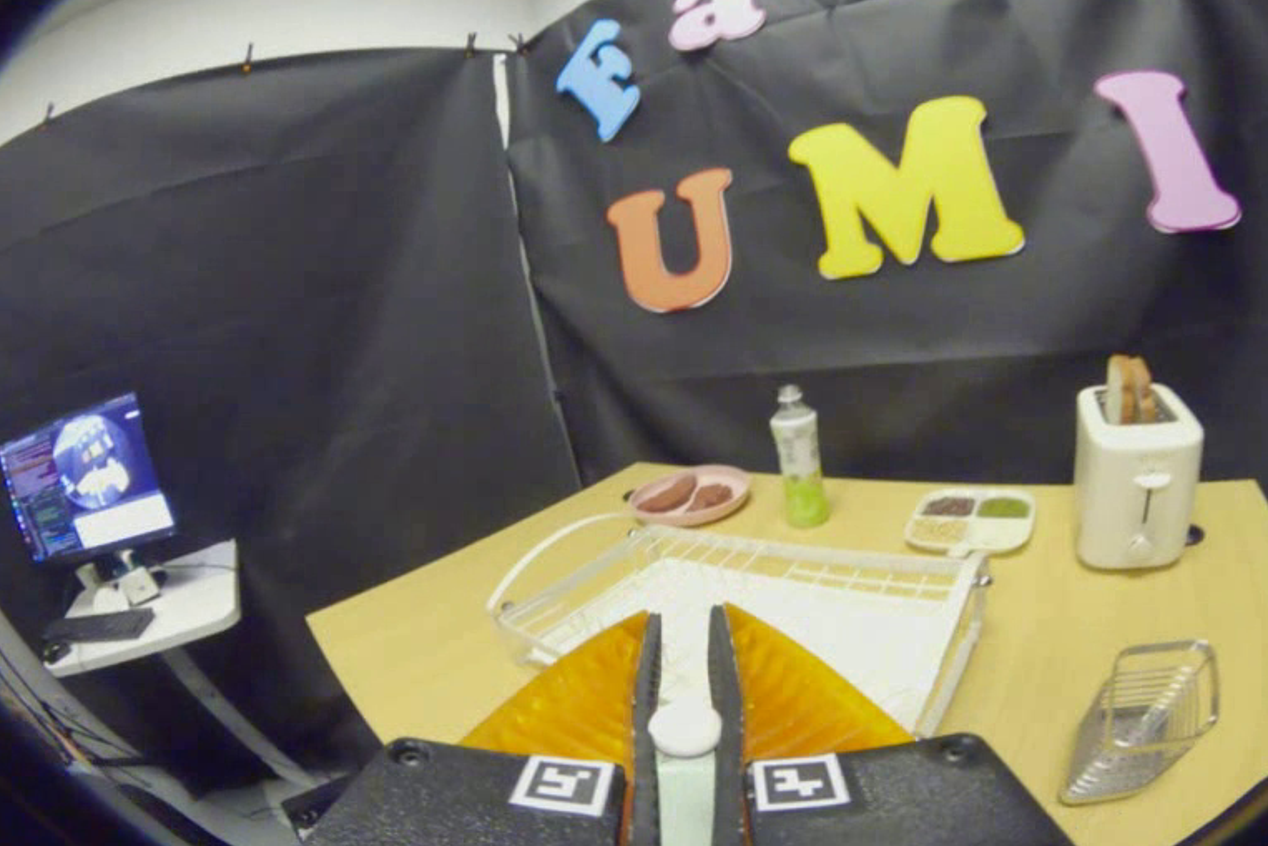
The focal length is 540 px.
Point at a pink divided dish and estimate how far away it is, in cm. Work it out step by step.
Location: (690, 496)
Edge pixels: (630, 504), (749, 491)
Span in pixels = sqrt((749 - 630)**2 + (504 - 491)**2) = 120 px
Physical span ~ 19.6 cm
Distance from the camera = focal length * physical span / span in pixels = 540 * 19.6 / 120 = 88.2 cm
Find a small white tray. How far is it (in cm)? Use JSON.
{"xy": [971, 519], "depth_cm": 61.3}
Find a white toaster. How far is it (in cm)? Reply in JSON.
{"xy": [1137, 474], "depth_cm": 36.5}
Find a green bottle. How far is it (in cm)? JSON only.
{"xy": [798, 457], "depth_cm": 68.9}
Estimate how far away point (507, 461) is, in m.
1.17
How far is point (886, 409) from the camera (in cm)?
84.9
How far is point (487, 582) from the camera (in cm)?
68.0
